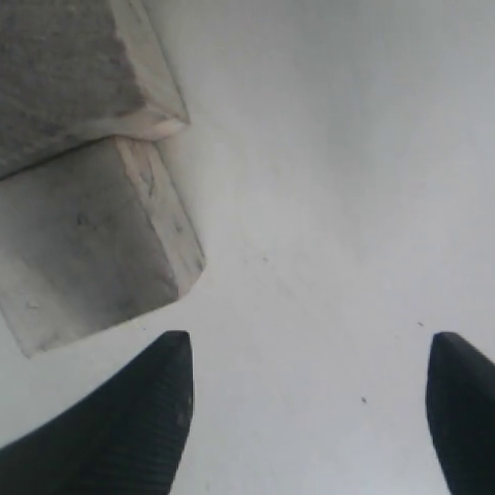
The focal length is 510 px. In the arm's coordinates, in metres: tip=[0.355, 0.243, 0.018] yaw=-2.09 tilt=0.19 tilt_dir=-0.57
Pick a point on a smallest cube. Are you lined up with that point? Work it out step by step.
Smallest cube: at (85, 242)
Spot straight below the gripper: (304, 312)
Error right in the image ≈ -0.046 m
Error up in the image ≈ 0.030 m
Image right, in the arm's axes = (cos(yaw), sin(yaw)) = (cos(-2.09), sin(-2.09)) = (-0.496, -0.868)
Image up, in the arm's axes = (-sin(yaw), cos(yaw)) = (0.868, -0.496)
Move = error right · image right + error up · image up = -0.046 · (-0.496, -0.868) + 0.030 · (0.868, -0.496) = (0.049, 0.025) m
New position = tip + move = (0.355, 0.243) + (0.049, 0.025) = (0.404, 0.268) m
Length of the move = √(0.049² + 0.025²) = 0.055 m
Lined up (within 0.02 m)? 0.055 ≥ 0.02, so no
